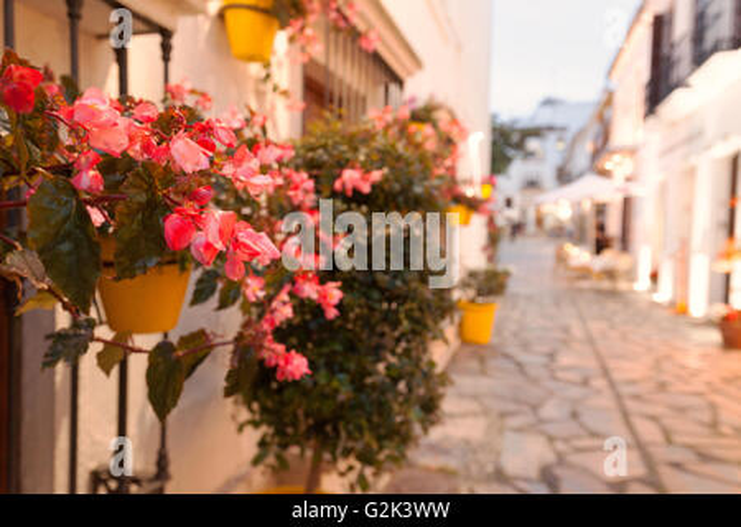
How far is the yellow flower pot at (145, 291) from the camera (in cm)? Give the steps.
Edges: (112, 240), (112, 330)
Actual size ≈ 21.7 cm
Apparent size = 330 - 240 = 90 px
Focal length ≈ 550 px
Depth = focal length · actual size / apparent size = 550 · 21.7 / 90 = 132.6 cm
